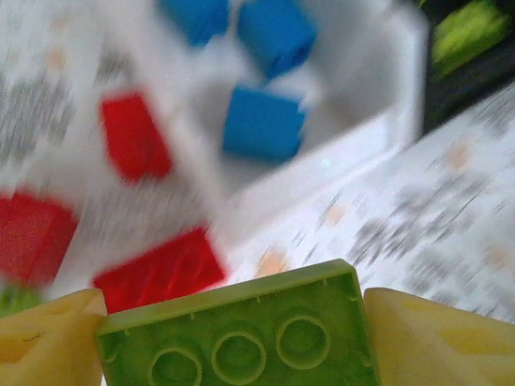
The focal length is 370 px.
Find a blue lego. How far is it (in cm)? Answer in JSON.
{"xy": [192, 0], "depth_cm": 21.4}
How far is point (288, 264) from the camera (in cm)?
20.8
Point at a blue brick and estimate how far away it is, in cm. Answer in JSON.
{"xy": [265, 122], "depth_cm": 19.6}
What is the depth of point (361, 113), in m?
0.217
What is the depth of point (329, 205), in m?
0.219
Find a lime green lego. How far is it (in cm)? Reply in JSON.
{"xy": [284, 335], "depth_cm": 8.9}
